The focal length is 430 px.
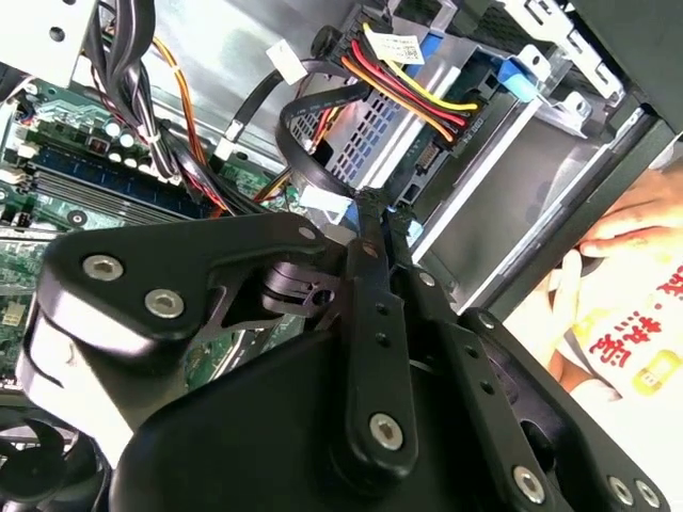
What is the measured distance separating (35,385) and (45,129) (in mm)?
232

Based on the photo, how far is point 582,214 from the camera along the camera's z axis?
0.660ft

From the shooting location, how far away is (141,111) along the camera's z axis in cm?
19.6

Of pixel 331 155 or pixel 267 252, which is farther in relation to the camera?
pixel 331 155

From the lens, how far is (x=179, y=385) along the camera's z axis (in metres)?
0.072

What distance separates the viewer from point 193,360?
1.122 ft

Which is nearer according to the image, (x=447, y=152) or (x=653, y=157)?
(x=447, y=152)

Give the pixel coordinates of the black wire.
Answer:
(291, 146)

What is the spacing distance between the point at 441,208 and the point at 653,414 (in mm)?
610

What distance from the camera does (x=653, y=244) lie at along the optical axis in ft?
1.332

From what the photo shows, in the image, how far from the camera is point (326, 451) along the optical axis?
6.4 centimetres

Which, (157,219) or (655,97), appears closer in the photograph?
(655,97)

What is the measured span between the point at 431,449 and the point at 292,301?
0.175 feet

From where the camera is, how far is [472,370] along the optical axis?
86mm

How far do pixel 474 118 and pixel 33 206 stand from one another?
0.895 ft

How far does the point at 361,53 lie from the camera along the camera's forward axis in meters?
0.164

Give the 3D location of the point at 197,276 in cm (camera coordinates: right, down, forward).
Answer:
(-2.7, 0.4, 8.0)

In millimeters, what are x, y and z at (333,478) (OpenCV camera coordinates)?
(-1, 32, 61)
